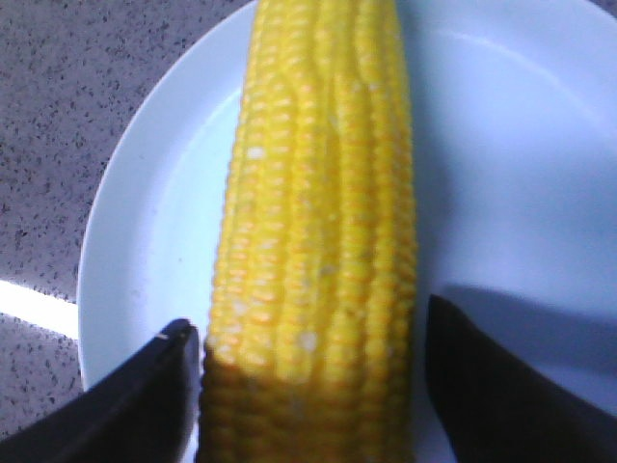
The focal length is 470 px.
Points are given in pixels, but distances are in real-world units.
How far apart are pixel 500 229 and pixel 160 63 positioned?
0.509 ft

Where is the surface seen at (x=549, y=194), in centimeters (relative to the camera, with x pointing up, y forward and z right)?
(0.7, 13.2, 6.7)

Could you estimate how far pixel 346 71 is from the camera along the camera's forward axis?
116mm

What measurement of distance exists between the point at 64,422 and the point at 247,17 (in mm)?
138

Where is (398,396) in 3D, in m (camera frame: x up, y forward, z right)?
(-0.036, 0.097, 0.019)

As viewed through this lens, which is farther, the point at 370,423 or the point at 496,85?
the point at 496,85

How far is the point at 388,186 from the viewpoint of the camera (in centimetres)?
10.6

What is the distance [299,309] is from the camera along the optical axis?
95 mm

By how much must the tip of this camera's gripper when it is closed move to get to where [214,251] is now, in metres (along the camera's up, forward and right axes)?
(0.021, 0.052, -0.035)

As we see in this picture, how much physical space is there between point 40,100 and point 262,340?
201 mm

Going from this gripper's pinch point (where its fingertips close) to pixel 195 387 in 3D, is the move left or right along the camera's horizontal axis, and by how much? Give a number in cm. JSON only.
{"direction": "left", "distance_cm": 2.9}

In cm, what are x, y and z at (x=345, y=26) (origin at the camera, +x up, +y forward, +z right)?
(4.9, 12.1, 1.0)

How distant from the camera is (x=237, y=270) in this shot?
104mm

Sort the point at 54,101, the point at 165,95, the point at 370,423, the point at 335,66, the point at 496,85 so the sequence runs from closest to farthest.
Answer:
the point at 370,423, the point at 335,66, the point at 496,85, the point at 165,95, the point at 54,101

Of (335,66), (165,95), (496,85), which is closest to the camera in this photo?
(335,66)

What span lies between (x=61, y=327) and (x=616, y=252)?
0.196 meters

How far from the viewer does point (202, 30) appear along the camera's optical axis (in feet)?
0.660

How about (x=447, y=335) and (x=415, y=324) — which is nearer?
(x=447, y=335)

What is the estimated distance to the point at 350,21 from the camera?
12.2 centimetres

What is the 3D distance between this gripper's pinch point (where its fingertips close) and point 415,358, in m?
0.032

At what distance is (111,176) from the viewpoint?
0.570 feet

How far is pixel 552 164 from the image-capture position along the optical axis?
0.133 m

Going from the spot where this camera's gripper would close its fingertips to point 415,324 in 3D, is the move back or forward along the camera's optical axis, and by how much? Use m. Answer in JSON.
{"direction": "forward", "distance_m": 0.019}

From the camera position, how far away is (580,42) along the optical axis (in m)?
0.123

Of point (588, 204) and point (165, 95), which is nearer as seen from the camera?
point (588, 204)

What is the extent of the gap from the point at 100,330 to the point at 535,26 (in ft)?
0.540

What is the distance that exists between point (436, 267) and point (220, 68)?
103 mm
